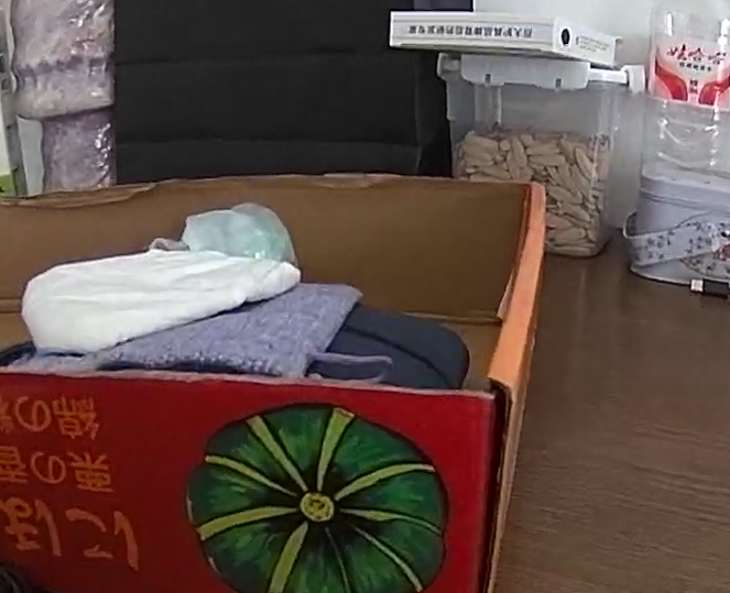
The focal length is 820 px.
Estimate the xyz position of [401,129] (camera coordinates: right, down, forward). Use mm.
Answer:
(23, -111, 533)

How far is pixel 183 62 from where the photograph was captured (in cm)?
59.3

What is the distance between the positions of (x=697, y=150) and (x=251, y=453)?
44.5 cm

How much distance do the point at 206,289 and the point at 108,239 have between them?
0.172 meters

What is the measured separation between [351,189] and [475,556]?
0.238 m

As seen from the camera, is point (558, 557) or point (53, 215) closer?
point (558, 557)

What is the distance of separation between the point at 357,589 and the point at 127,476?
59 millimetres

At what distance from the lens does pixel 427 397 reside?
15.6 cm

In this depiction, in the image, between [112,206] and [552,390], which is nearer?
[552,390]

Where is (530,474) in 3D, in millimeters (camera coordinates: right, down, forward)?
(54, 57, 260)

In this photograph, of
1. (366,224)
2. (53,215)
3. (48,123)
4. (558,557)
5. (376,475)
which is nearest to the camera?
(376,475)

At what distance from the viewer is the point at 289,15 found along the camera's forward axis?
0.546 meters

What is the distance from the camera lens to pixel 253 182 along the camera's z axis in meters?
0.387

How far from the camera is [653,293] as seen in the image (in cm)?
44.8

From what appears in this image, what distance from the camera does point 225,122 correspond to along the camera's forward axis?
591 millimetres

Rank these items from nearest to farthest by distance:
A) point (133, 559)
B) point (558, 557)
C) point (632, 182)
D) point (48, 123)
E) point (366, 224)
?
1. point (133, 559)
2. point (558, 557)
3. point (366, 224)
4. point (632, 182)
5. point (48, 123)

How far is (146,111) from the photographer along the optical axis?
619mm

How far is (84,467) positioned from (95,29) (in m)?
0.535

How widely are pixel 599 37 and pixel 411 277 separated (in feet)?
0.744

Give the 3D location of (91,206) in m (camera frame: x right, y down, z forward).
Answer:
(-0.140, -0.053, 0.412)

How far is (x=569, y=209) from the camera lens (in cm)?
49.9

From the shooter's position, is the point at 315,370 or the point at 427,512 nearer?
the point at 427,512

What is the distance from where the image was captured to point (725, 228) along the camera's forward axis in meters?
0.448
